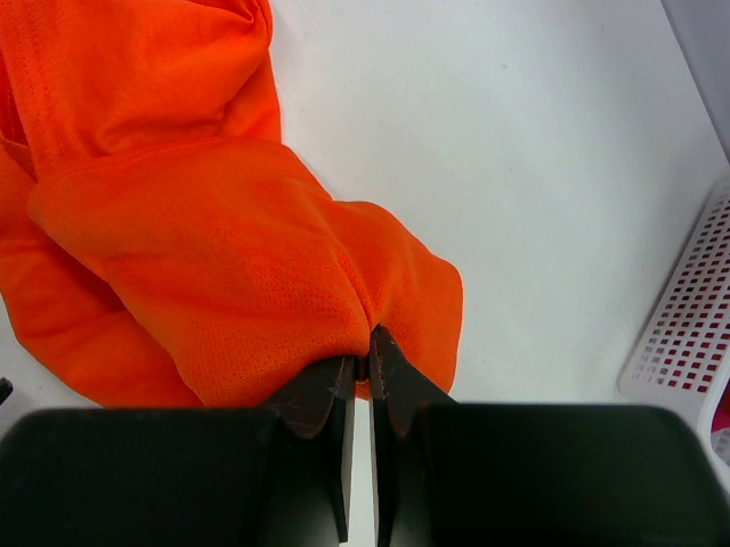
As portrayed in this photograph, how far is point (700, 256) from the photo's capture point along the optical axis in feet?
1.513

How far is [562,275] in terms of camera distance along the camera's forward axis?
0.414 m

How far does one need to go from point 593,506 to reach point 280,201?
0.146m

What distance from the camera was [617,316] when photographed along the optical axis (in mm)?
453

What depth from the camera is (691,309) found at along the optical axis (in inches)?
16.85

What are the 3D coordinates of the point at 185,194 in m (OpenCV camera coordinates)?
(-0.066, -0.029, 0.167)

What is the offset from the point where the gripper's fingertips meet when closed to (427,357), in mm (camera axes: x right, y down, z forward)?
(23, 9, 9)

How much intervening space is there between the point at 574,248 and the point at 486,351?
134mm

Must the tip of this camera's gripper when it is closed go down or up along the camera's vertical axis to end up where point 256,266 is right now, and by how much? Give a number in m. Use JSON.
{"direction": "up", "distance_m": 0.022}

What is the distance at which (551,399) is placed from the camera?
1.374ft

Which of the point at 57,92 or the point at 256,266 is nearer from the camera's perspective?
the point at 256,266

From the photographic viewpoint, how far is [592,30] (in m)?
0.408

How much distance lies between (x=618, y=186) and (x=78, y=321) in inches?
18.29

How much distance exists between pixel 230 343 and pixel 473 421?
0.097 m

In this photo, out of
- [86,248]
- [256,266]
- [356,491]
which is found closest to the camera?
[256,266]

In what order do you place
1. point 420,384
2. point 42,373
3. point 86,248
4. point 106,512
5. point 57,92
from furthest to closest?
1. point 42,373
2. point 57,92
3. point 86,248
4. point 420,384
5. point 106,512

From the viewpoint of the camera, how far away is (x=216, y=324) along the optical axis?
0.130m

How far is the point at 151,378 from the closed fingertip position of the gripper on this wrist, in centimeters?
9.5

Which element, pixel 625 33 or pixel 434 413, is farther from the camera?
pixel 625 33

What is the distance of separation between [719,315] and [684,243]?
0.407ft

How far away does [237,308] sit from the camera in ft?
0.434

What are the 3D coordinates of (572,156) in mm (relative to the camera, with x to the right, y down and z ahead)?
(193, -105, 409)

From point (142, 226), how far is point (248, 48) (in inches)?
4.91

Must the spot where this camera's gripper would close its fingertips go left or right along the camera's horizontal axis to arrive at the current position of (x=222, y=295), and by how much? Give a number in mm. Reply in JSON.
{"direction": "left", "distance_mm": 42}

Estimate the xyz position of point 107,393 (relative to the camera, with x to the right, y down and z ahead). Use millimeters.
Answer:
(-104, 50, 183)

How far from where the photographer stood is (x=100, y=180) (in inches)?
7.90

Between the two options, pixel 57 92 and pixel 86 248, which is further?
pixel 57 92
